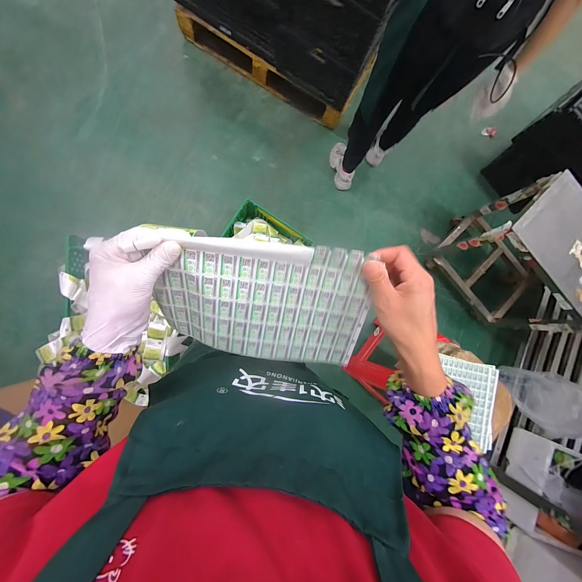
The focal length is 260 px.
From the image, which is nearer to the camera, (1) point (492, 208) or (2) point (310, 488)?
(2) point (310, 488)

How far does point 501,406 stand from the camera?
3.028 ft

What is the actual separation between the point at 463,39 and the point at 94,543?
3.790 ft

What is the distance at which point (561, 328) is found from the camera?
112.5 centimetres

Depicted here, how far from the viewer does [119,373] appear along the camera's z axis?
11.15 inches

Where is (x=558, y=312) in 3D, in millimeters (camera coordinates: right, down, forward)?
(1442, 114, 1397)

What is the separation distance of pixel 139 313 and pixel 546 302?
191.9 cm

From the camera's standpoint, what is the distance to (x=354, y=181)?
1.654m

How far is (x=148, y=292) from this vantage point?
267 millimetres

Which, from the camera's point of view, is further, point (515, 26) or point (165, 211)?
point (165, 211)

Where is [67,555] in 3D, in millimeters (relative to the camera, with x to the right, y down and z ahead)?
(-138, 163, 159)

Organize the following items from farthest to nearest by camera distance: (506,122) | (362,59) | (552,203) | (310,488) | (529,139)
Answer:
(506,122) > (529,139) > (362,59) > (552,203) > (310,488)

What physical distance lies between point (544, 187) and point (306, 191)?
111.0cm

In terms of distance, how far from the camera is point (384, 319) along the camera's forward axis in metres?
0.293

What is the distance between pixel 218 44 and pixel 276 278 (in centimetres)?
198.9

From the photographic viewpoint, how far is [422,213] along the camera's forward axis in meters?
1.573

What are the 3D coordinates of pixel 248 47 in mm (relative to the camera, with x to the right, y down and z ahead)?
(-238, -1359, 1444)

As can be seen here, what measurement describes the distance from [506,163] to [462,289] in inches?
30.98

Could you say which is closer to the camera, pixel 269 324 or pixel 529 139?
pixel 269 324

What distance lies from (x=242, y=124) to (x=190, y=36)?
2.148 ft

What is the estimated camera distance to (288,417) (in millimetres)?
270

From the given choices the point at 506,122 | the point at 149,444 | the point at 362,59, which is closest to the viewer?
the point at 149,444

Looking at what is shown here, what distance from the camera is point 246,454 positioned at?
22.7 cm
